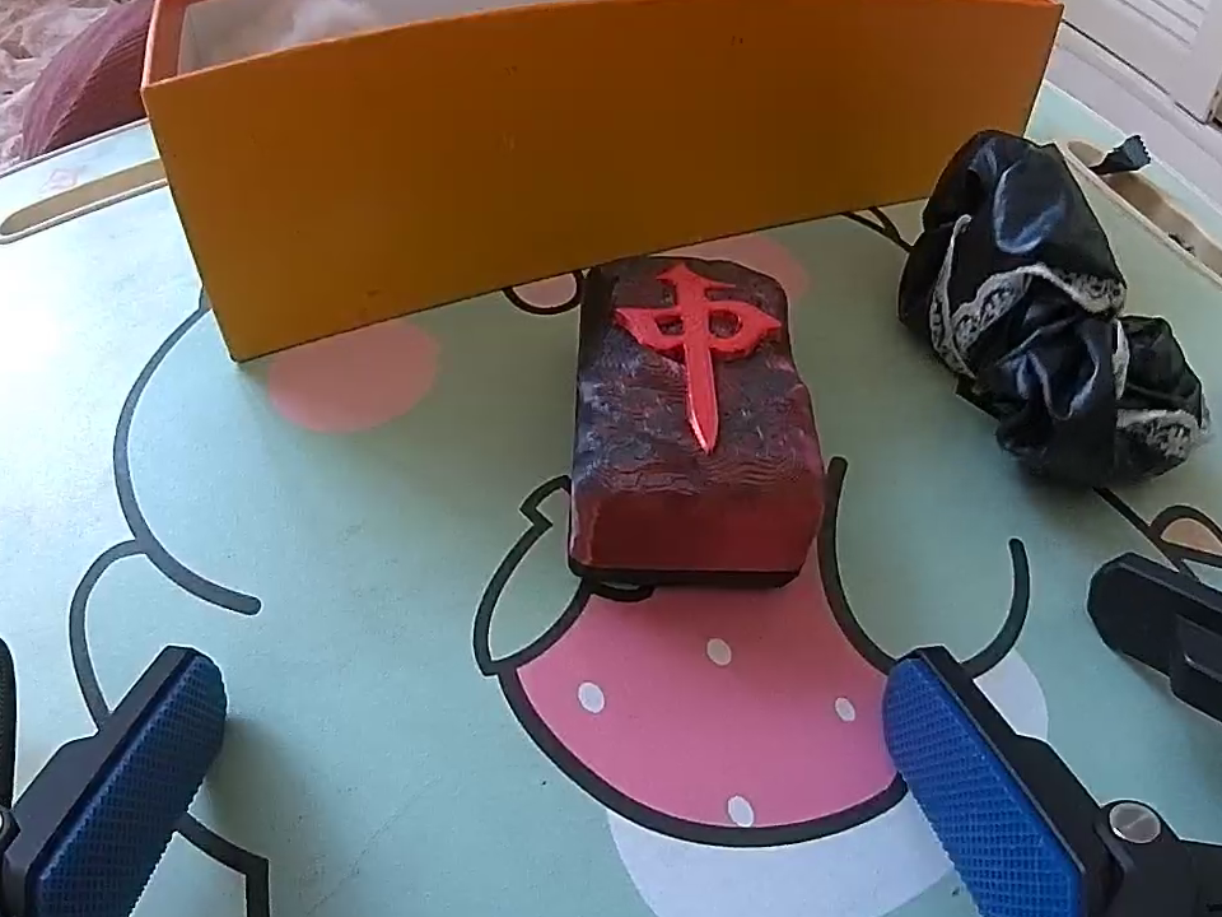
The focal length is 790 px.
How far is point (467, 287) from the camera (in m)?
0.179
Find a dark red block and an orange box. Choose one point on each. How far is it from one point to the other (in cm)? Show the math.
Dark red block: pixel (668, 507), depth ≈ 11.7 cm
Orange box: pixel (535, 111), depth ≈ 15.3 cm
Difference across the image ≈ 8.1 cm
Depth difference = 15.3 − 11.7 = 3.6 cm
Straight-line distance = √(difference across the image² + depth difference²) = √(8.1² + 3.6²) = 8.9 cm
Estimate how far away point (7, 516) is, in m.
0.137
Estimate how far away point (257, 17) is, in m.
0.212
